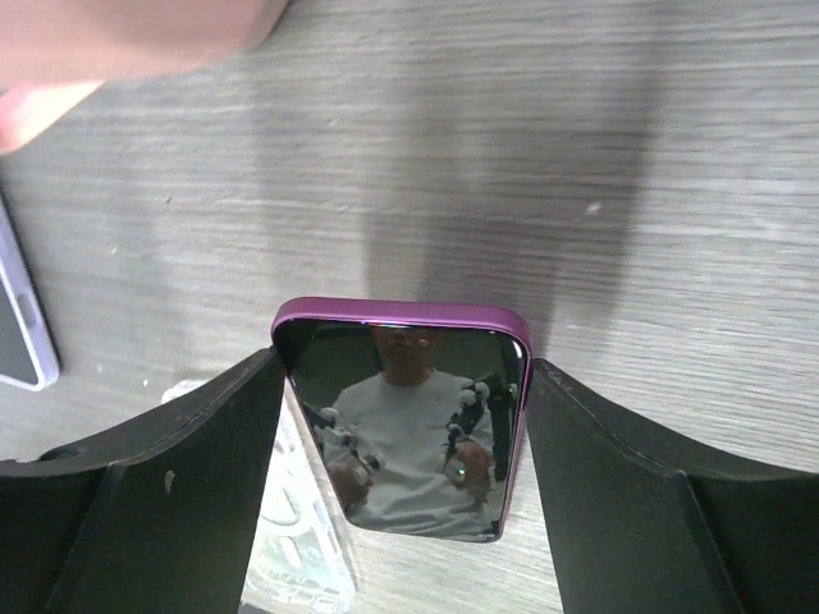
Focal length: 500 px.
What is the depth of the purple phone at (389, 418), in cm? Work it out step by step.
Physical size ≈ 6.7 cm
Edge pixels: (304, 413), (521, 426)
Apparent size = √((521 - 304)² + (426 - 413)²) = 217 px
Distance from the camera = focal length × physical size / apparent size = 500 × 6.7 / 217 = 15.4 cm
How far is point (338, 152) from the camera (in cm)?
17.8
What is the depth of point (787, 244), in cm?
14.0
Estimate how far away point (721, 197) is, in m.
0.141
